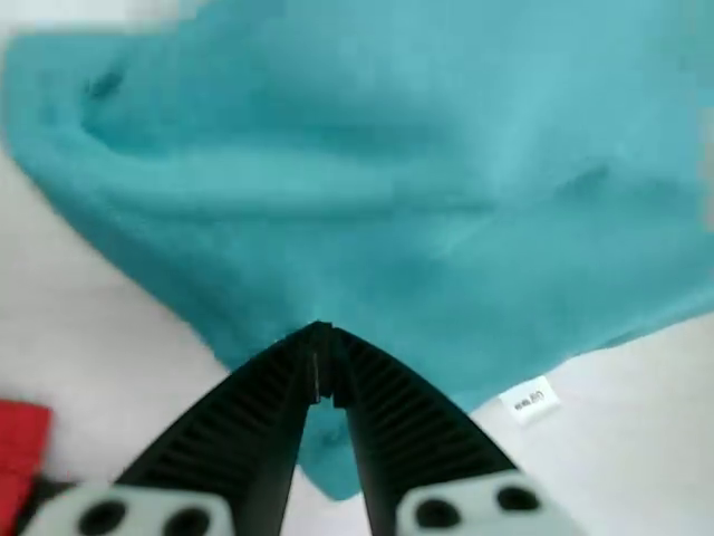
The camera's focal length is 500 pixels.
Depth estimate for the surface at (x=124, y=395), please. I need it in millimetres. 164
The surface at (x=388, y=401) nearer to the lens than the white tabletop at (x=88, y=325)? Yes.
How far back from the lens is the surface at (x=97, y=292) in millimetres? 147
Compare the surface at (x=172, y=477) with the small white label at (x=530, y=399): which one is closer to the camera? surface at (x=172, y=477)
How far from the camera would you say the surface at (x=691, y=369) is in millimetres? 163
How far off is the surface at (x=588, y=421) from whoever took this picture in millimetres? 172
